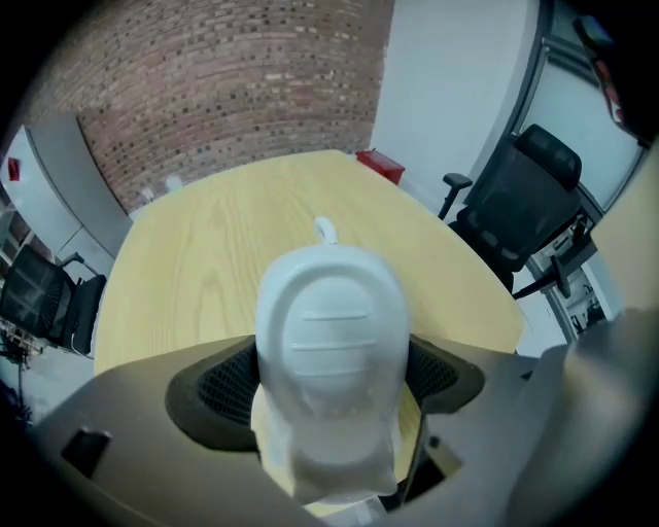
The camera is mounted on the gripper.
Q: Could you work out the distance between the surface at <416, 148> and the surface at <380, 192>?
A: 270 centimeters
B: 62 centimeters
C: 129 centimeters
D: 565 centimeters
A: C
Q: what is distance of the surface at <230, 252> to the camera
A: 18 centimeters
B: 9 centimeters
A: A
Q: camera to the surface at <349, 178> distance pls
A: 31 centimeters
B: 61 centimeters
A: A
